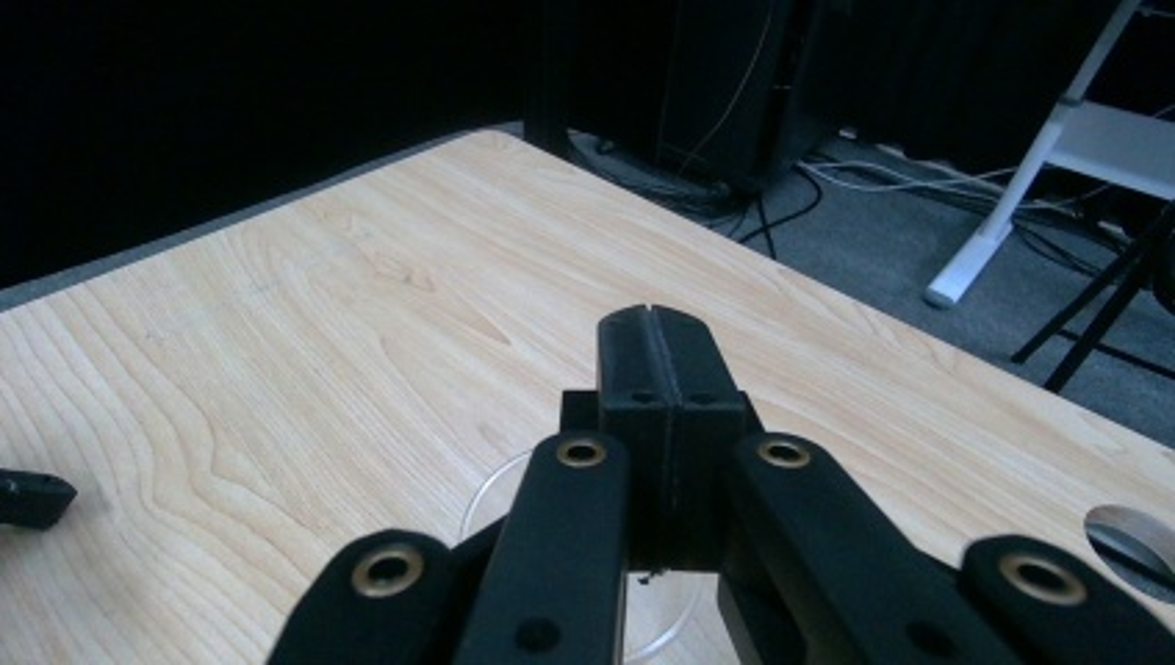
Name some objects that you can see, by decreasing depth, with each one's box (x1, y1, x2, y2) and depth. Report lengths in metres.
- white metal stand: [923, 0, 1175, 308], 1.334 m
- black metal stand: [1011, 205, 1175, 393], 0.828 m
- black metal stand: [272, 308, 1175, 665], 0.101 m

